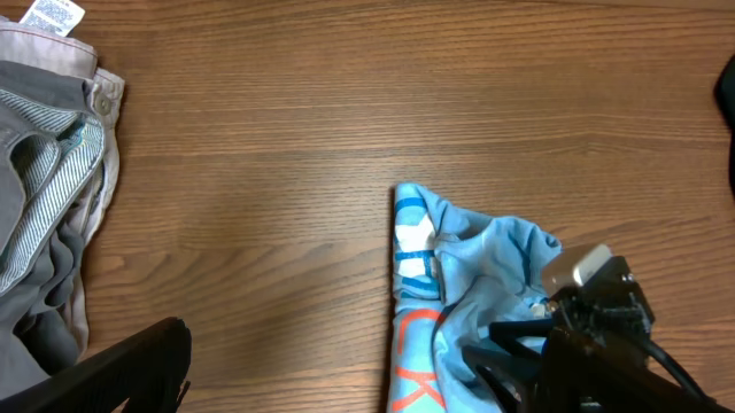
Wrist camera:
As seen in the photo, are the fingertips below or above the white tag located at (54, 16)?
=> Below
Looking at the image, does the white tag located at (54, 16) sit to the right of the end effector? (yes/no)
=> No
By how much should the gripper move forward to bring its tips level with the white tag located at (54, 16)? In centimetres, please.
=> 30.5
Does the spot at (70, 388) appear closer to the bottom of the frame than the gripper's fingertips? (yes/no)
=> Yes
